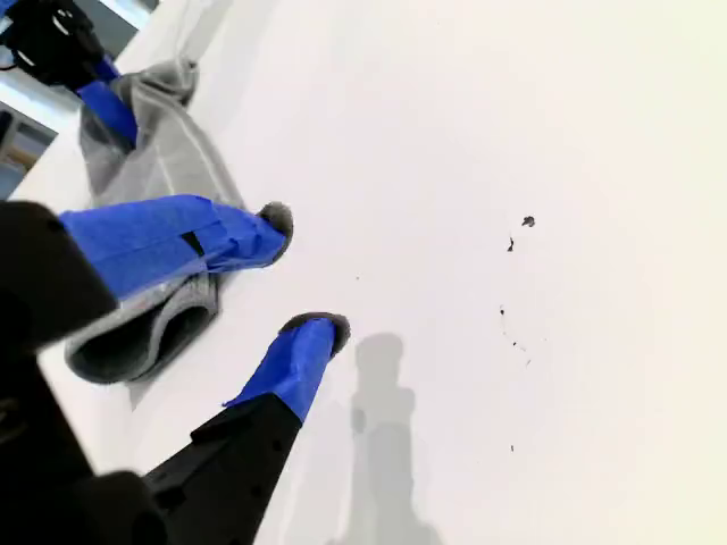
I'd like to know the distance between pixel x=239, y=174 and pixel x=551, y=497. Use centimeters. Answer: around 24.2 cm
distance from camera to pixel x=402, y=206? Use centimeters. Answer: around 19.4 cm
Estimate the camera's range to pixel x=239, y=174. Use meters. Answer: around 0.300 m
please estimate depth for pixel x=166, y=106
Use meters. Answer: around 0.380 m
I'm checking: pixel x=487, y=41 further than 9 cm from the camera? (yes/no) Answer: yes
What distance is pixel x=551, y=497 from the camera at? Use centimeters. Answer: around 11.9 cm
